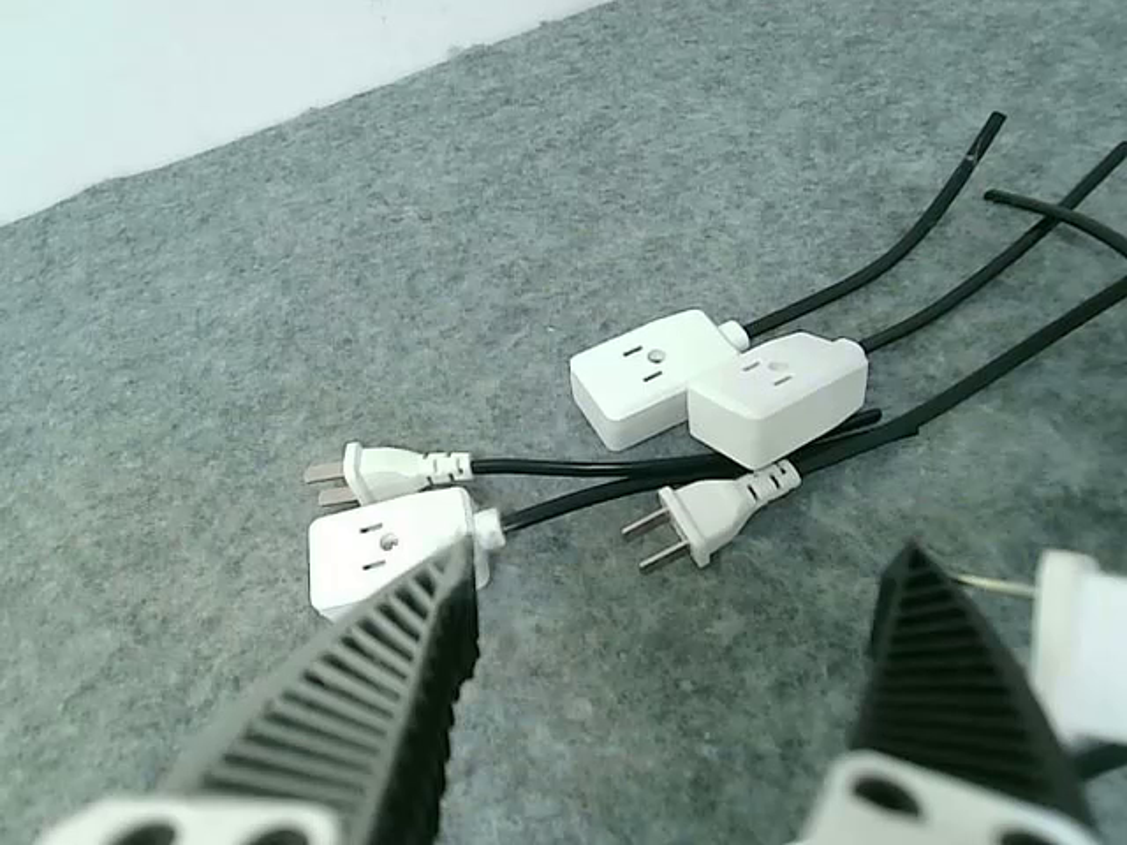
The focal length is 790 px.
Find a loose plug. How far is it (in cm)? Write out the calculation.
Location: (705, 514)
Opposite edges: (707, 482), (722, 549)
Apparent size = √((722 - 707)² + (549 - 482)²) = 69 px
True size ≈ 1.9 cm
Distance = focal length · true size / apparent size = 790 · 1.9 / 69 = 21.8 cm
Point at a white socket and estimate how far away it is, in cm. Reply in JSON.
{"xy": [391, 551], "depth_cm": 22.4}
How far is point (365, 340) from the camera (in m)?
0.294
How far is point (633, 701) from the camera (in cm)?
20.8
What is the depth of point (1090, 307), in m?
0.241
